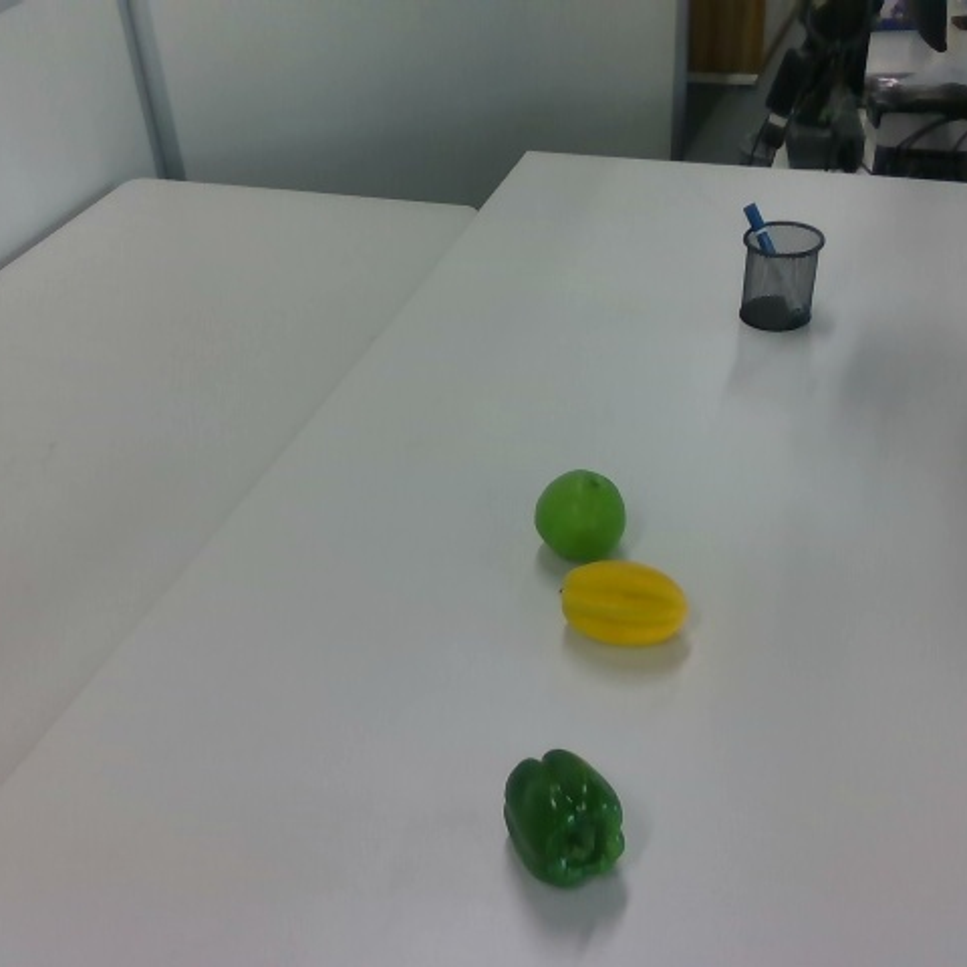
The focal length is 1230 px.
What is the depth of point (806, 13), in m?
1.177
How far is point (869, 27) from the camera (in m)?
1.170
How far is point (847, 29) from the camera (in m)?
1.163
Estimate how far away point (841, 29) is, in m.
1.164
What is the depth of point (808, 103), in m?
1.300
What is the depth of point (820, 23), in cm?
116.8
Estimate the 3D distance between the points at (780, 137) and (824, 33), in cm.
10.8
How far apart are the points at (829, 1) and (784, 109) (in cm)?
10.3
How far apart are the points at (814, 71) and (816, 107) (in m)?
0.103
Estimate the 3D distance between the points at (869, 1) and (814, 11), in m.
0.049
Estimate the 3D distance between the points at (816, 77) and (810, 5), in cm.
6.9
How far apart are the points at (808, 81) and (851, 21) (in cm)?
7.3
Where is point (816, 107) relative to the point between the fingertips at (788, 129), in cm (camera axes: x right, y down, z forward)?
3.4, -2.8, 1.5
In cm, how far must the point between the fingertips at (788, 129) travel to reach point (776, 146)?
5.0
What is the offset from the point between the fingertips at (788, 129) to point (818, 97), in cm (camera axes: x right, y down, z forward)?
3.4, -3.6, 0.8
